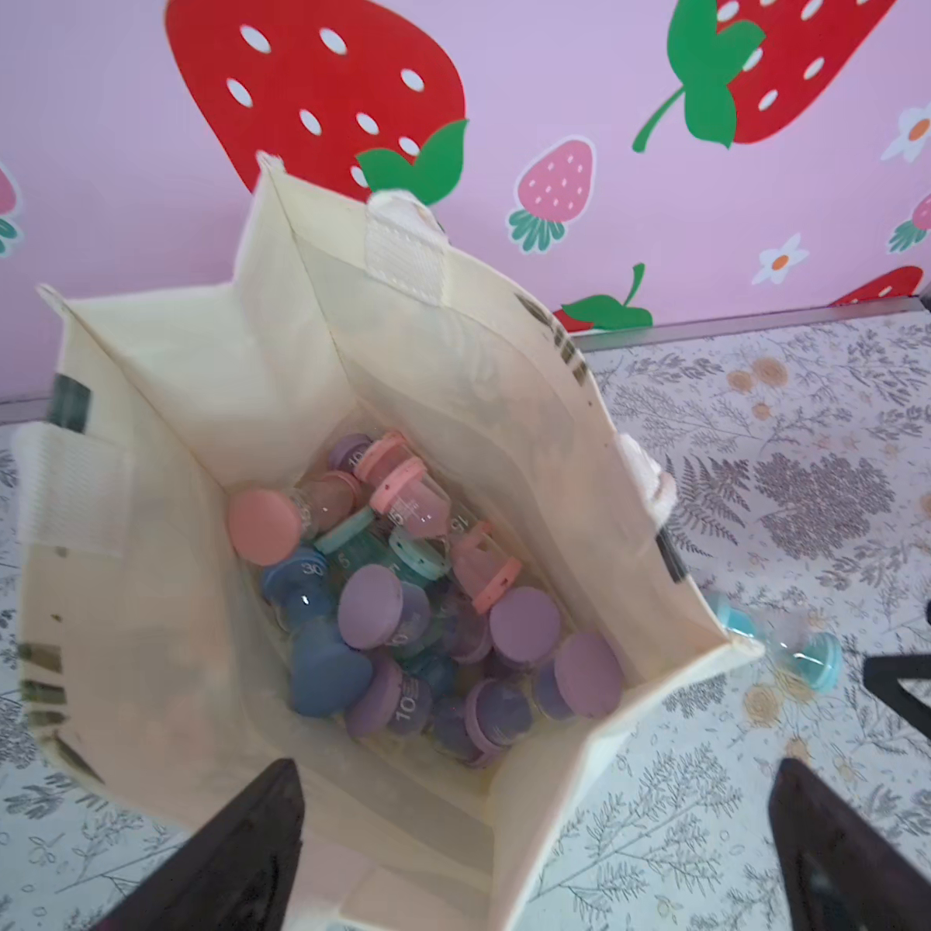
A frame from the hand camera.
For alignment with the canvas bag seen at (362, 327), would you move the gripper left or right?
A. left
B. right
A
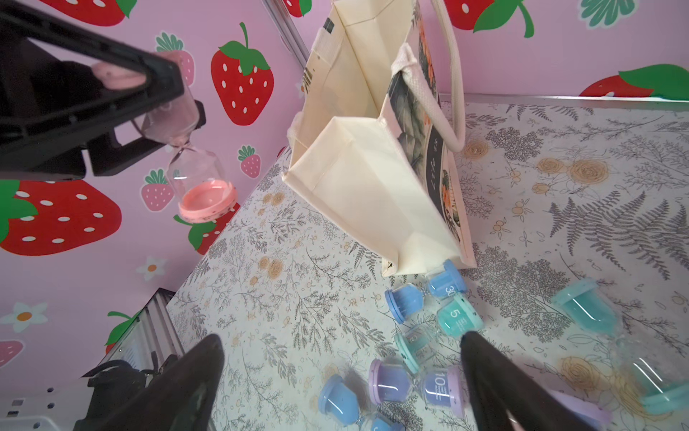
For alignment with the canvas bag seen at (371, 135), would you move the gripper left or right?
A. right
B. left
A
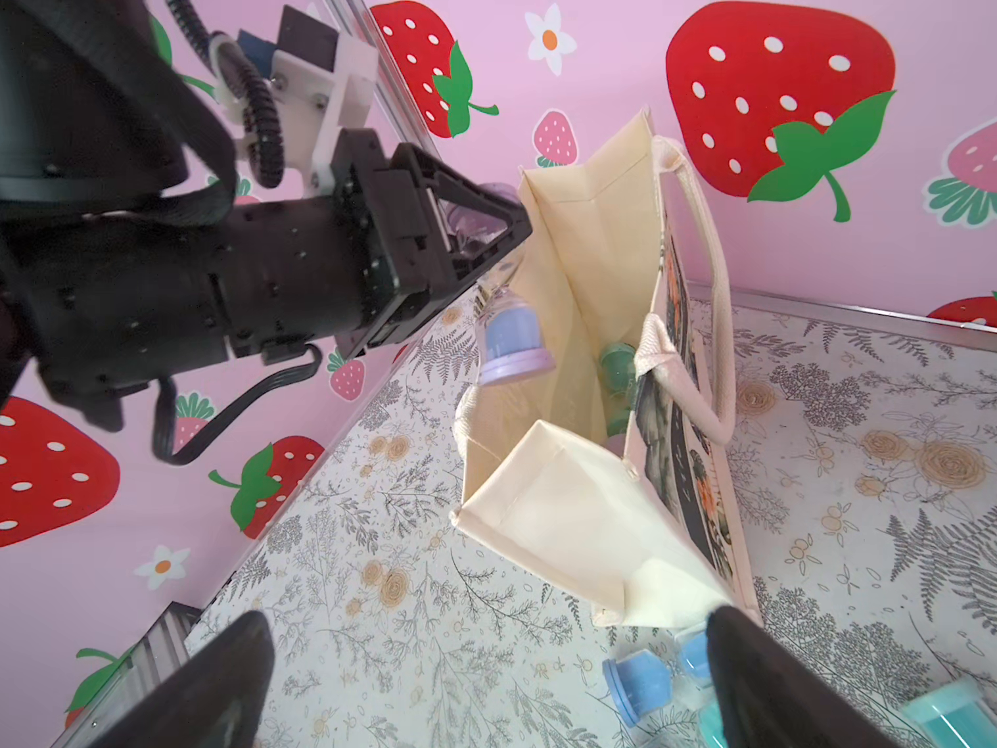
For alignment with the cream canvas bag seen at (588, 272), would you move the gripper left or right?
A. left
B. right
B
